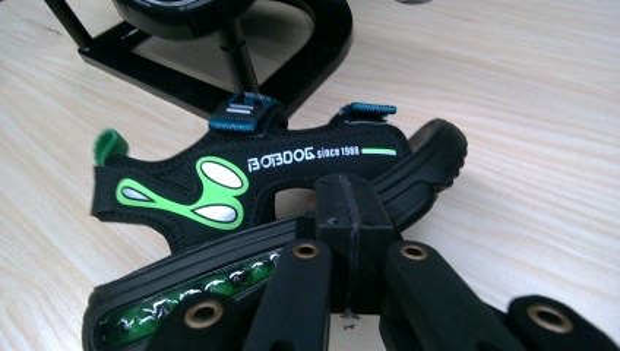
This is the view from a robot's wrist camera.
How far away from the viewer does pixel column 575, row 263 sit?
167 mm.
How far is pixel column 300, row 51 from me, looking through this camera?
289 mm.
Need depth of pixel column 532, row 164 from the camera.
205 mm.
What distance is pixel column 262, row 103 from the camera at?
142 mm.
For this image, determine the depth of pixel column 494, row 209.
190 mm.
